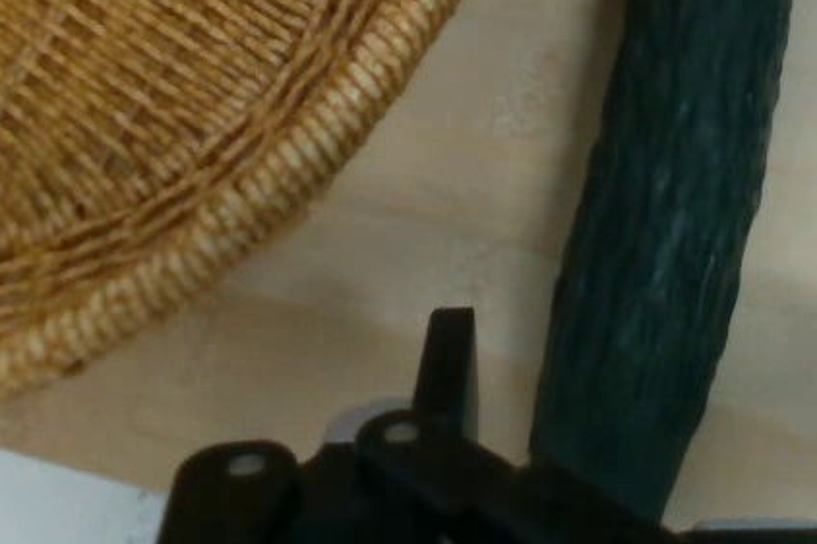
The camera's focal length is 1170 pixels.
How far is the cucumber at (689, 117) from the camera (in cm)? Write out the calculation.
Physical size ≈ 3.3 cm
Opposite edges: (606, 101), (769, 134)
Size in pixels = √((769 − 606)² + (134 − 101)²) = 166 px
Distance from the camera = focal length × physical size ÷ size in pixels = 1170 × 3.3 ÷ 166 = 23.3 cm
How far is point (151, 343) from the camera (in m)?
0.255
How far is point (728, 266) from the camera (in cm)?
22.4
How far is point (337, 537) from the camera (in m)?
0.130
